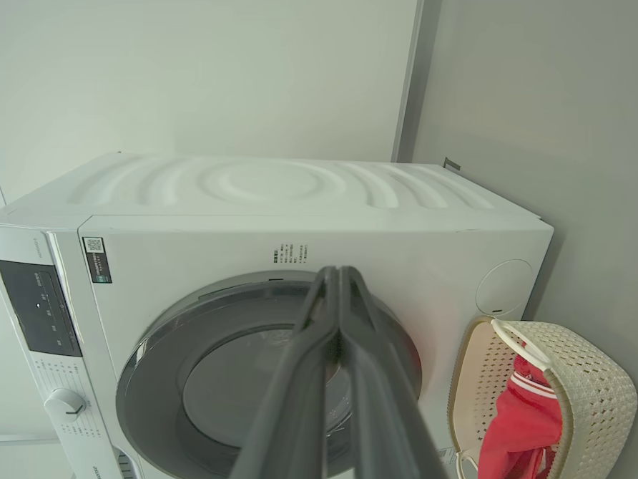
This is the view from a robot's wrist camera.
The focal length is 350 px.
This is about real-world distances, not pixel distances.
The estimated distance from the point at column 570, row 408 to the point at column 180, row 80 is 92.1 cm.
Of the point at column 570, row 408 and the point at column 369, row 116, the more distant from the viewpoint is the point at column 369, row 116.
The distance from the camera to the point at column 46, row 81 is 77.8 cm.
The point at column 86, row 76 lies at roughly 78.9 cm from the camera.
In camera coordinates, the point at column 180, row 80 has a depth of 82.3 cm.
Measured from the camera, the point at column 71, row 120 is 82.0 cm away.
